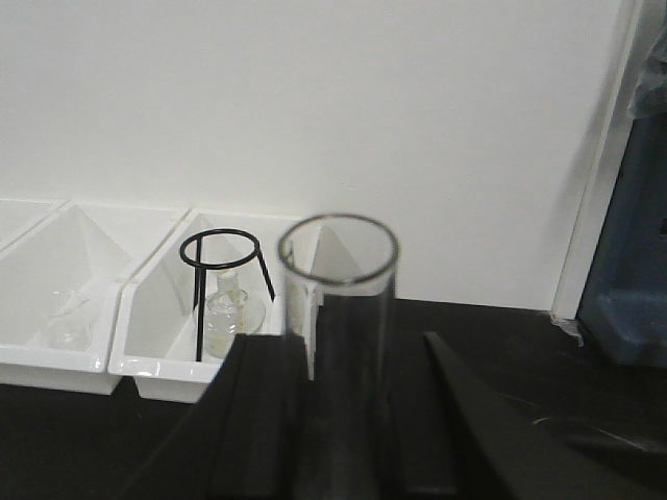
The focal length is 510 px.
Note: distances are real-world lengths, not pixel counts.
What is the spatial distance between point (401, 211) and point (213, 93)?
25.9cm

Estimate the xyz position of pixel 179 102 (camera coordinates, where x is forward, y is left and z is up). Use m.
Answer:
(0.594, 0.174, 0.150)

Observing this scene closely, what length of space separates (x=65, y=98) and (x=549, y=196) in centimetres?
57.3

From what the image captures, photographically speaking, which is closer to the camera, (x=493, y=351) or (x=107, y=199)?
(x=493, y=351)

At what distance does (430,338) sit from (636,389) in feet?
1.78

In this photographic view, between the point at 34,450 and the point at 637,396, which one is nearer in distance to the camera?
the point at 34,450

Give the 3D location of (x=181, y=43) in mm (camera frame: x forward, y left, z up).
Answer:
(563, 163, 206)

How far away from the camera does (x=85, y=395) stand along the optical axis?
0.52m

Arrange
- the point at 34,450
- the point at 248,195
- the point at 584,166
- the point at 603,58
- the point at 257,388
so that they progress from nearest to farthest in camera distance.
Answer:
the point at 257,388
the point at 34,450
the point at 603,58
the point at 584,166
the point at 248,195

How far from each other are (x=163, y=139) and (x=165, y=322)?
0.711 ft

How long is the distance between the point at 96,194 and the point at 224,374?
0.63 m

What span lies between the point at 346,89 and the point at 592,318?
0.39m

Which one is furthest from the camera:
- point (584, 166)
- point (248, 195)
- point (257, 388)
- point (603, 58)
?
point (248, 195)

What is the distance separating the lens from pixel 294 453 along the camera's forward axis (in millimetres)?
88

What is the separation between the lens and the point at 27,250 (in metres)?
0.57

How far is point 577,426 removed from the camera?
1.641 feet

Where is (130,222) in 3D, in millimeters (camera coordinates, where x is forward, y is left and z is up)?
(658, 255, 13)

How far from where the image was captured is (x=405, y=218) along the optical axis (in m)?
0.63

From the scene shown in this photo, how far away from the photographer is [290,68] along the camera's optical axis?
563mm

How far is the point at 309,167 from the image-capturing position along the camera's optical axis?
0.61 metres

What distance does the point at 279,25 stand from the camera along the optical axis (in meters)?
0.55

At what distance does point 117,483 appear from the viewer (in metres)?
0.43

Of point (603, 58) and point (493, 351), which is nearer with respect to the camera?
point (603, 58)
